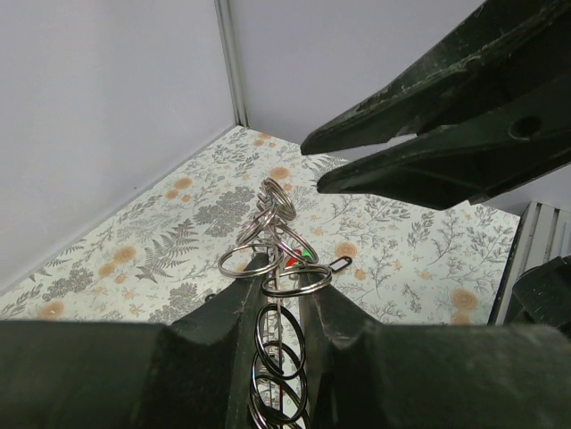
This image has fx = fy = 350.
(1) Camera-to-pixel (66, 121) range?
1) 0.61 m
2) 1.06 m
Solution: 1
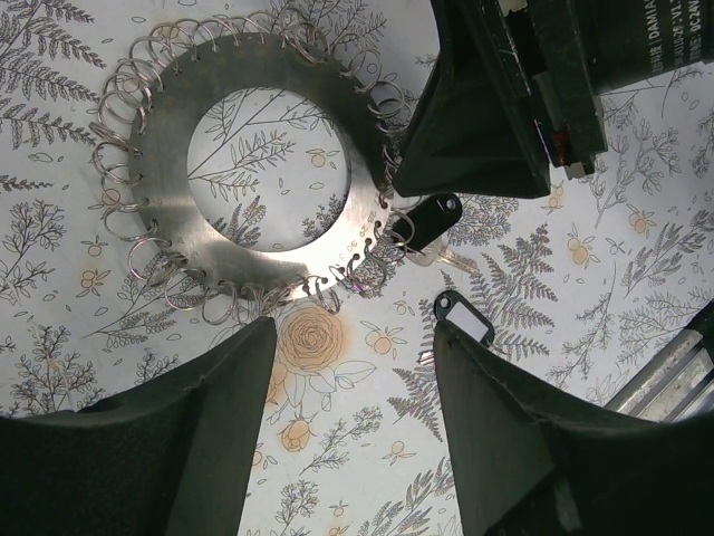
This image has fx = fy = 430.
(2) Camera-to-pixel (86, 154) range?
1) 0.21 m
2) 0.14 m
3) 0.07 m
4) 0.10 m
Solution: 1
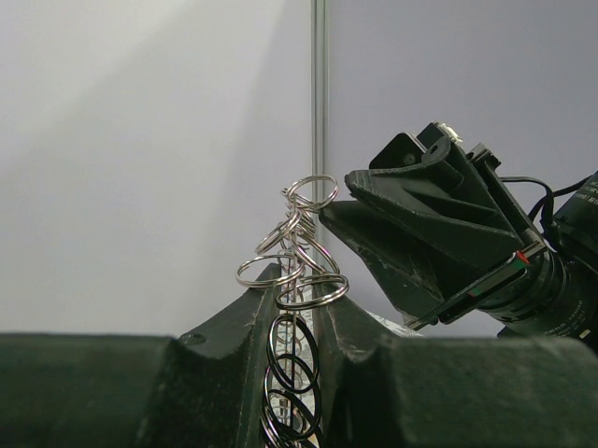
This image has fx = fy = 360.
(3) Camera-to-pixel (494, 39) range?
1) 0.63 m
2) 1.41 m
3) 0.94 m
4) 2.11 m
Solution: 1
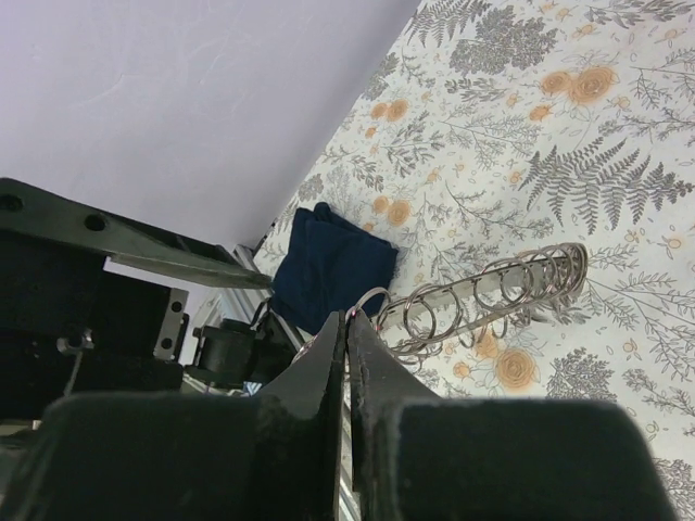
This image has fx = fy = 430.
(4) Camera-to-pixel (162, 55) range?
1) 0.62 m
2) 1.34 m
Solution: 1
